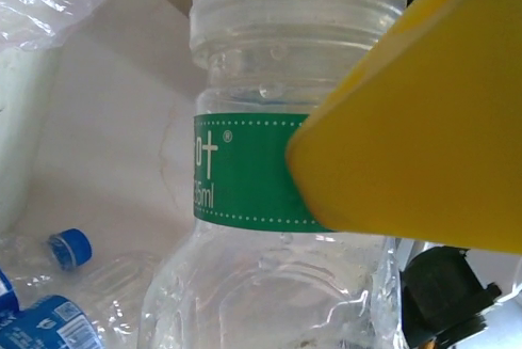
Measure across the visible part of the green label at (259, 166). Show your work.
Real size ≈ 2.2 cm
Endpoints: (259, 113), (259, 229)
Size in pixels = 229 − 113 = 116 px
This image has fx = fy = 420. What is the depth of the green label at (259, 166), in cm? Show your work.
Depth = focal length × real size ÷ size in pixels = 420 × 2.2 ÷ 116 = 8.0 cm
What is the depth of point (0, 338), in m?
0.244
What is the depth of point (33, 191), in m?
0.370
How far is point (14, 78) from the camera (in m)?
0.196
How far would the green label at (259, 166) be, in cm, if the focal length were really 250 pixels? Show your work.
Depth = focal length × real size ÷ size in pixels = 250 × 2.2 ÷ 116 = 4.7 cm
